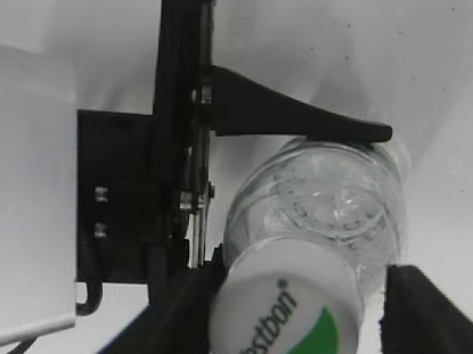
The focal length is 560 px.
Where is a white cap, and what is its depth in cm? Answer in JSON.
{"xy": [286, 306], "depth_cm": 11.3}
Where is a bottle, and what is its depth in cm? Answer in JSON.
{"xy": [282, 224], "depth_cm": 16.6}
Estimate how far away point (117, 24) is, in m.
0.28
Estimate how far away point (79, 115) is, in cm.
19.6
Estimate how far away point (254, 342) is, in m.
0.11
